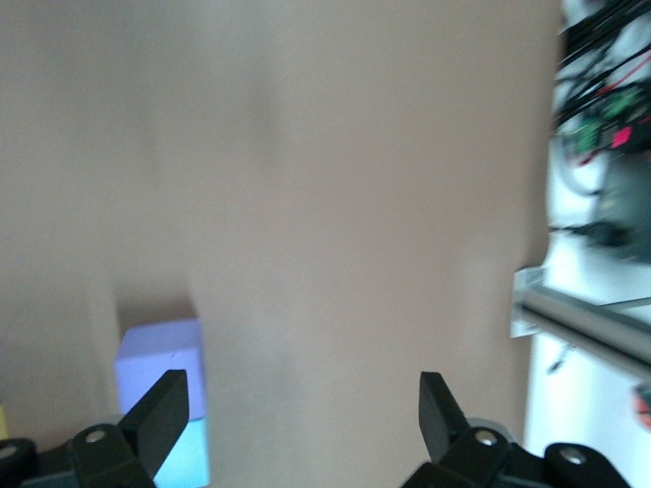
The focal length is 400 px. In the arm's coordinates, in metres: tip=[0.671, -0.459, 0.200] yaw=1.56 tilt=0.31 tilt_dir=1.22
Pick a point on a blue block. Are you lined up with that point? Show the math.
Blue block: at (186, 467)
Spot straight below the gripper: (252, 277)
Offset right in the image ≈ -0.065 m
Offset up in the image ≈ -0.128 m
Image right, in the arm's axes = (cos(yaw), sin(yaw)) = (cos(1.56), sin(1.56)) = (0.011, 1.000)
Image up, in the arm's axes = (-sin(yaw), cos(yaw)) = (-1.000, 0.011)
Move = offset right × image right + offset up × image up = -0.065 × (0.011, 1.000) + (-0.128) × (-1.000, 0.011) = (0.127, -0.066) m
Target = tip + move = (0.671, -0.459) + (0.127, -0.066) = (0.798, -0.525) m
Length of the move = √(0.127² + (-0.066)²) = 0.143 m
Lined up (within 0.02 m)? 0.143 ≥ 0.02, so no
